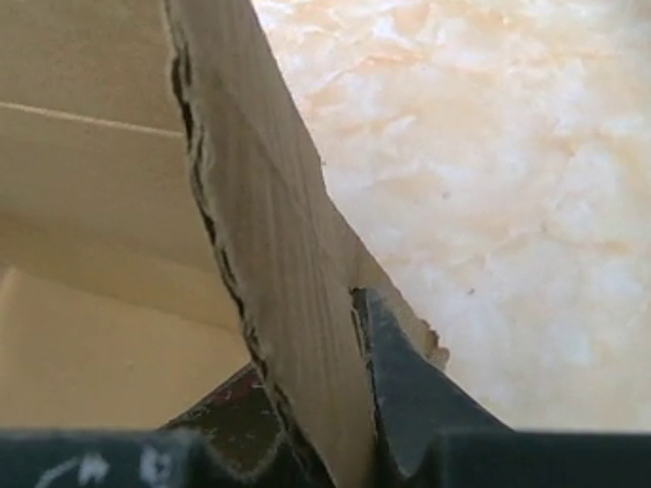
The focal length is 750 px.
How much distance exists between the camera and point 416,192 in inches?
14.33

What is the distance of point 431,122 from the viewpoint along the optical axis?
379mm

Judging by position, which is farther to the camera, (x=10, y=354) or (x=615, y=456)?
(x=10, y=354)

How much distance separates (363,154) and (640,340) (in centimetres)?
15.8

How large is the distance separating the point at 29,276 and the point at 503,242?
0.234 m

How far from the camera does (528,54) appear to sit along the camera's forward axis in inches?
15.24

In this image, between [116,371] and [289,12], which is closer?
[116,371]

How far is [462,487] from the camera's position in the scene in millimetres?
35

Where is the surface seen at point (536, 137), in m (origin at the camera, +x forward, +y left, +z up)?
(0.366, -0.105, 0.053)

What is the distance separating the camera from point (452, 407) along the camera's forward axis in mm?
89

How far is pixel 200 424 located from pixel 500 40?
1.159 feet

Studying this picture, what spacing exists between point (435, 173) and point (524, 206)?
1.83 inches

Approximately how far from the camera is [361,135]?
383mm

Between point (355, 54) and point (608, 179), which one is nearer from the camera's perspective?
point (608, 179)

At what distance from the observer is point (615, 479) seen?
32 millimetres

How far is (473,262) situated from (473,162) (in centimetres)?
5.4

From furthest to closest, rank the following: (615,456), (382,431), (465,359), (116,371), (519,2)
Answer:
(519,2), (116,371), (465,359), (382,431), (615,456)

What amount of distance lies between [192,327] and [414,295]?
104 millimetres

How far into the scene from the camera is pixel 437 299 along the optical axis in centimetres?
33.9

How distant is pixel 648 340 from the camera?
1.033 feet

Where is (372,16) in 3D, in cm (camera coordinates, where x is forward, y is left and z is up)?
(41.6, -2.7, 12.9)

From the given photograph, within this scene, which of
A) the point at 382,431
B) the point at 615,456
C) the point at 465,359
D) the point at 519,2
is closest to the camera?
the point at 615,456

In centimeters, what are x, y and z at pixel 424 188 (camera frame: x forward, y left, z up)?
(36.4, -4.9, 2.7)
